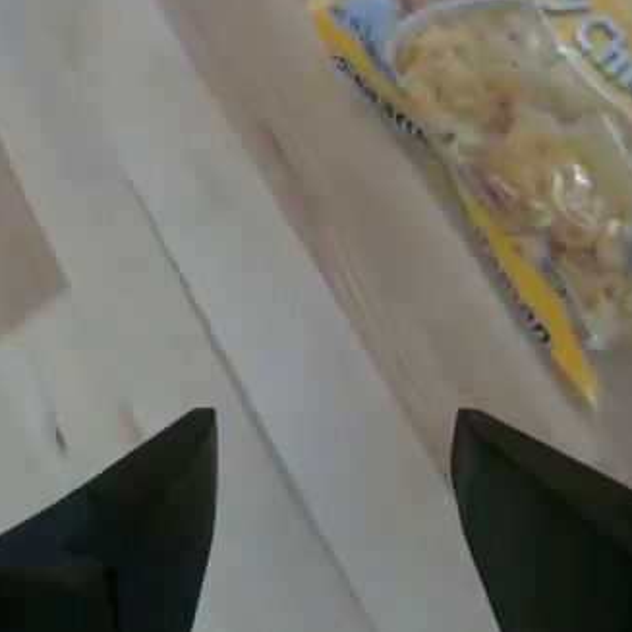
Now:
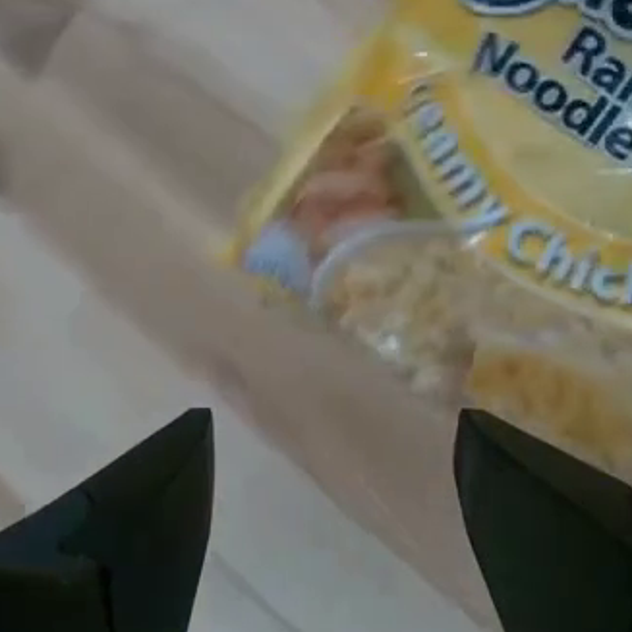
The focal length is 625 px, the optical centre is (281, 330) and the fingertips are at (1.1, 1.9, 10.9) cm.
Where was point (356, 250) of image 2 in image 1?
[443, 10]
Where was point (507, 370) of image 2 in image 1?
[537, 149]
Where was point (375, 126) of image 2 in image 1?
out of view
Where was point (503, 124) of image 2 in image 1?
out of view
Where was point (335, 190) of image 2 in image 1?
out of view
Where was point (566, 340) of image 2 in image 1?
[597, 129]
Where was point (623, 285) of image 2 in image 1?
out of view
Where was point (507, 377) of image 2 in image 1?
[535, 155]
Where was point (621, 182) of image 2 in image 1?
out of view
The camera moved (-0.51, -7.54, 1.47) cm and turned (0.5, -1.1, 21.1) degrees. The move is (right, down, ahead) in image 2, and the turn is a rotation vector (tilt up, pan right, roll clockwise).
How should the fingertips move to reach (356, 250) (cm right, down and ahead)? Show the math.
Same point in image 1: (443, 10)
Lens distortion: small
Without the rotation = (443, 10) rotated by (-0.5, 1.1, -21.1) degrees = (330, -23)
Parallax in y = -23 - 250 = -273 px
Pixels from centre = -23 - 330 = -353 px
Depth = (focal length · move down - pixels from centre · move ahead) / parallax = (625 · (-7.54) - (-353) · 1.47) / (-273) = (-4712.5 - (-518.91)) / (-273) = -4193.59 / (-273) = 15.4 cm
Right of the camera = (x - centre x) · depth / focal length = (356 - 281) · 15.4 / 625 = 1.8 cm
Down from the camera = (y - centre y) · depth / focal length = (250 - 330) · 15.4 / 625 = -2.0 cm
Offset = (right, down, depth) - fingertips = (1.8, -2.0, 15.4) - (1.1, 1.9, 10.9) = (0.7, -3.9, 4.5) cm
Between the fingers? no
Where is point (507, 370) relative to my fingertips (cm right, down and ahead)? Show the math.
Same point in image 1: (537, 149)
Lens distortion: small
Without the rotation = (537, 149) rotated by (-0.5, 1.1, -21.1) degrees = (468, 71)
Parallax in y = 71 - 370 = -299 px
Pixels from centre = 71 - 330 = -259 px
Depth = (focal length · move down - pixels from centre · move ahead) / parallax = (625 · (-7.54) - (-259) · 1.47) / (-299) = (-4712.5 - (-380.73)) / (-299) = -4331.77 / (-299) = 14.5 cm
Right of the camera = (x - centre x) · depth / focal length = (507 - 281) · 14.5 / 625 = 5.2 cm
Down from the camera = (y - centre y) · depth / focal length = (370 - 330) · 14.5 / 625 = 0.9 cm
Offset = (right, down, depth) - fingertips = (5.2, 0.9, 14.5) - (1.1, 1.9, 10.9) = (4.1, -1.0, 3.6) cm
Between the fingers? no
